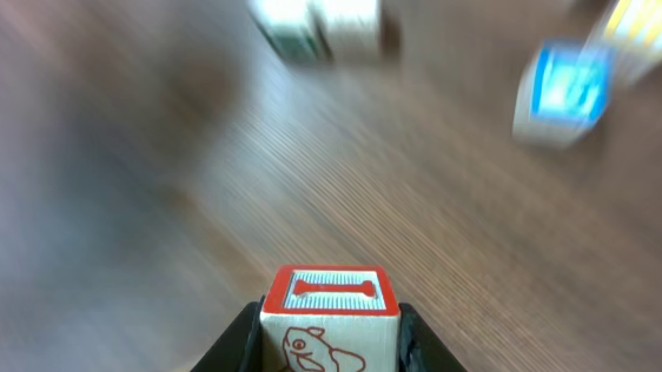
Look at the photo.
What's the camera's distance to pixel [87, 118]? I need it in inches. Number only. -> 10.2
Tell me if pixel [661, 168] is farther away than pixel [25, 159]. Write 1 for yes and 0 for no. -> 0
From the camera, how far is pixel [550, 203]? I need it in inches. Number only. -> 7.8
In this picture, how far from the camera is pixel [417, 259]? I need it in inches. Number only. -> 8.0
